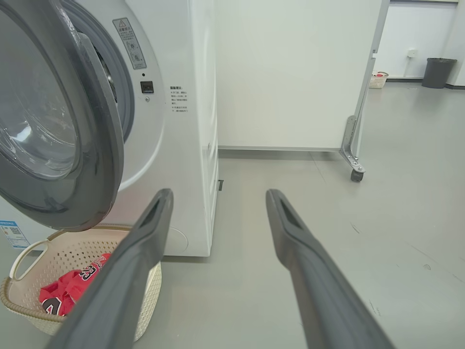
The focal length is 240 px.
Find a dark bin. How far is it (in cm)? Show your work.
Pixel: (438, 72)
Endpoints: (425, 70), (449, 75)
Size in the image = sqrt((449 - 425)^2 + (75 - 70)^2) = 25 px
Physical size: about 23.3 cm
Depth = focal length * physical size / size in the image = 240 * 23.3 / 25 = 223.7 cm
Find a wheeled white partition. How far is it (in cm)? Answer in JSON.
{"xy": [353, 160], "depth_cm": 100.2}
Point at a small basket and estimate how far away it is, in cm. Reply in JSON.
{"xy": [379, 80], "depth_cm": 240.8}
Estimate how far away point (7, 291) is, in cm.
41.9
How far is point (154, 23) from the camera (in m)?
0.354
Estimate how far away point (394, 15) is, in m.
2.394
